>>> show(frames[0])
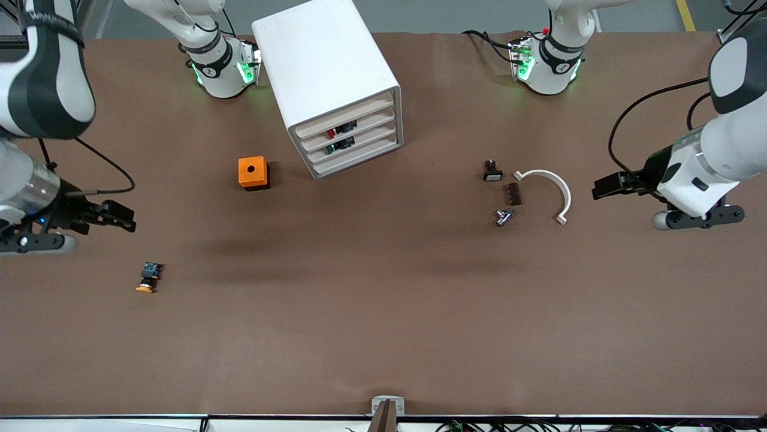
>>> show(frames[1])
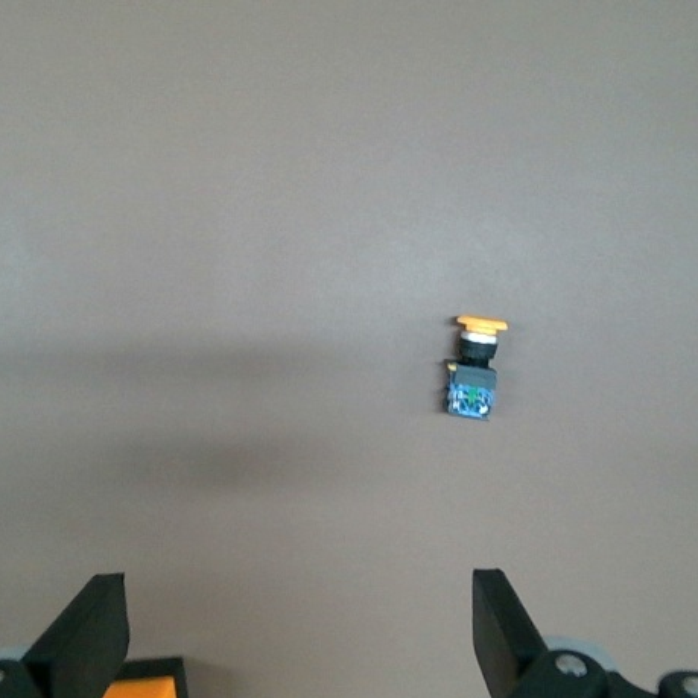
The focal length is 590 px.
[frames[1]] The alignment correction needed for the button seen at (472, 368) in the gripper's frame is 4.6 inches to the right and 1.0 inches up.
